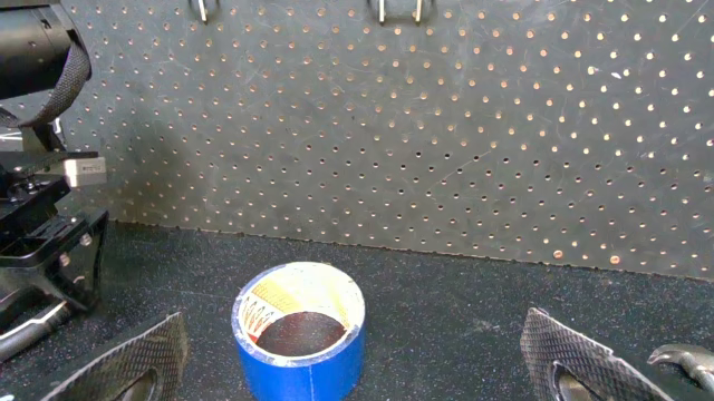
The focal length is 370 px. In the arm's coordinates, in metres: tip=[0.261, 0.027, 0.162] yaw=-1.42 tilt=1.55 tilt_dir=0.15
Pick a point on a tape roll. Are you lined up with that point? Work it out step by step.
Tape roll: at (298, 289)
Spot straight below the gripper: below the image
Gap right in the image ~ -0.044 m
Gap up in the image ~ 0.138 m
Image right, in the arm's axes = (cos(yaw), sin(yaw)) = (cos(-1.42), sin(-1.42)) = (0.150, -0.989)
Image up, in the arm's axes = (-sin(yaw), cos(yaw)) = (0.989, 0.150)
Move = gap right * image right + gap up * image up = -0.044 * (0.150, -0.989) + 0.138 * (0.989, 0.150) = (0.130, 0.064) m
New position = tip + move = (0.261, 0.027) + (0.130, 0.064) = (0.391, 0.091) m
Length of the move = sqrt(0.130**2 + 0.064**2) = 0.145 m
Lined up (within 0.02 m)? 0.145 >= 0.02, so no
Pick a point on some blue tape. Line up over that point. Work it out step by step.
Blue tape: at (301, 379)
Spot straight below the gripper: below the image
Gap right in the image ~ -0.030 m
Gap up in the image ~ 0.059 m
Image right, in the arm's axes = (cos(yaw), sin(yaw)) = (cos(-1.42), sin(-1.42)) = (0.150, -0.989)
Image up, in the arm's axes = (-sin(yaw), cos(yaw)) = (0.989, 0.150)
Move = gap right * image right + gap up * image up = -0.030 * (0.150, -0.989) + 0.059 * (0.989, 0.150) = (0.054, 0.039) m
New position = tip + move = (0.261, 0.027) + (0.054, 0.039) = (0.315, 0.066) m
Length of the move = sqrt(0.054**2 + 0.039**2) = 0.067 m
Lined up already (within 0.02 m)? 0.067 >= 0.02, so no
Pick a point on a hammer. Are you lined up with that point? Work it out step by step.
Hammer: at (693, 357)
Spot straight below the gripper: below the image
Gap right in the image ~ 0.229 m
Gap up in the image ~ 0.095 m
Image right, in the arm's axes = (cos(yaw), sin(yaw)) = (cos(-1.42), sin(-1.42)) = (0.150, -0.989)
Image up, in the arm's axes = (-sin(yaw), cos(yaw)) = (0.989, 0.150)
Move = gap right * image right + gap up * image up = 0.229 * (0.150, -0.989) + 0.095 * (0.989, 0.150) = (0.128, -0.212) m
New position = tip + move = (0.261, 0.027) + (0.128, -0.212) = (0.389, -0.185) m
Length of the move = sqrt(0.128**2 + (-0.212)**2) = 0.248 m
Lined up (within 0.02 m)? 0.248 >= 0.02, so no
